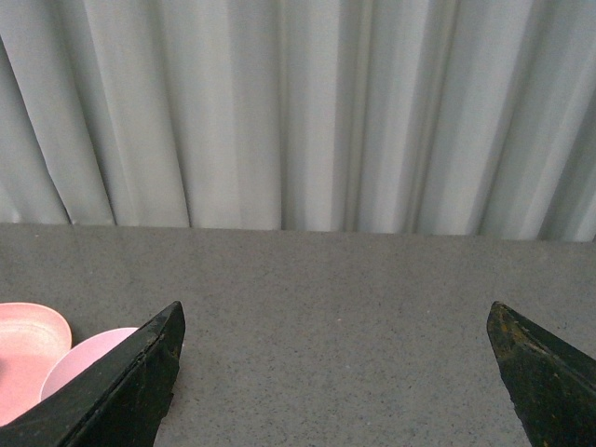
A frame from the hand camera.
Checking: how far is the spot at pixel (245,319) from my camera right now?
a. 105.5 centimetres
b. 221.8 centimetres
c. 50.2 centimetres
c
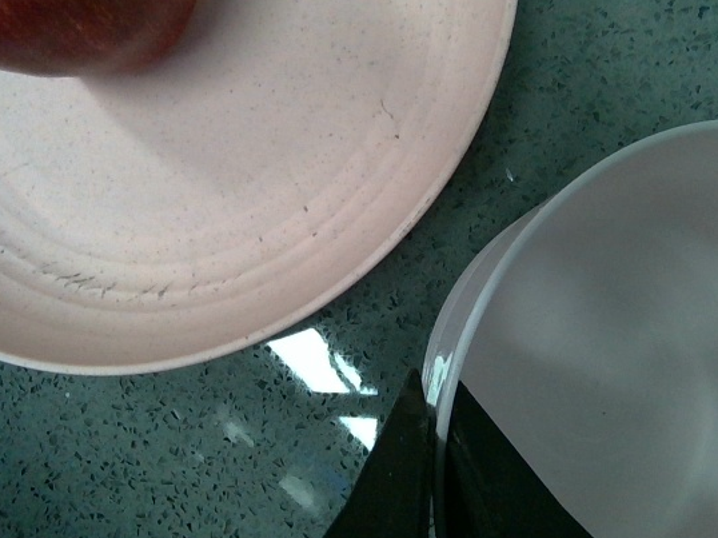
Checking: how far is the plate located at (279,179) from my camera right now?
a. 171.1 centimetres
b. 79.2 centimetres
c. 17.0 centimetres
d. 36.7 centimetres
c
